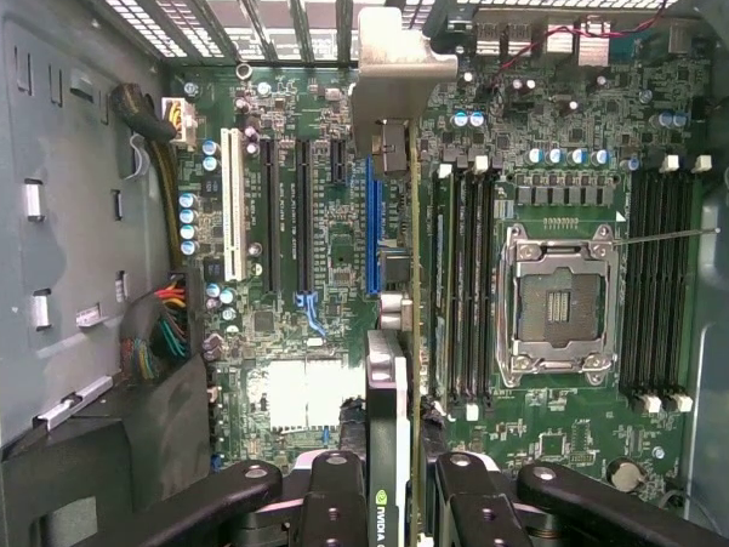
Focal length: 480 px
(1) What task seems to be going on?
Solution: A graphics card is being installed in or removed from a desktop computer.
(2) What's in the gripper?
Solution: The gripper is holding a graphics card with an NVIDIA logo.
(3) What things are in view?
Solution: Gripper, graphics card, motherboard, CPU socket, memory slots, cables, computer case
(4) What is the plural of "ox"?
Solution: Oxen
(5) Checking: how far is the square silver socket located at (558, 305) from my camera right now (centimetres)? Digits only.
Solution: 29.6
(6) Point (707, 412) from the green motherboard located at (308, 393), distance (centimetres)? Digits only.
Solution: 25.1
